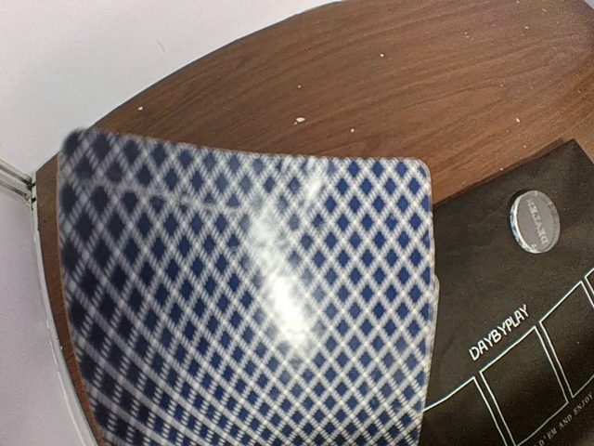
Operator: Distance of the spot at pixel (315,269) from camera < 0.94 inches? Answer yes or no.
Robot: no
Operator: How far from the camera would you say the spot at pixel (529,70) is? (Unit: inches)
Robot: 12.2
Operator: how far the spot at pixel (561,254) from the spot at pixel (453,147)
(Unit: inches)
Robot: 6.2
Operator: Could you estimate how far the spot at pixel (276,417) is from the camera? (Unit: inches)
Robot: 2.1
Operator: Please determine how far apart the spot at pixel (276,417) and the spot at pixel (529,70) are. (Unit: inches)
Robot: 18.8
Operator: Range to the spot at pixel (561,254)? (Unit: inches)
Robot: 9.4
Operator: distance camera the spot at pixel (524,413)
(Unit: inches)
Robot: 8.0
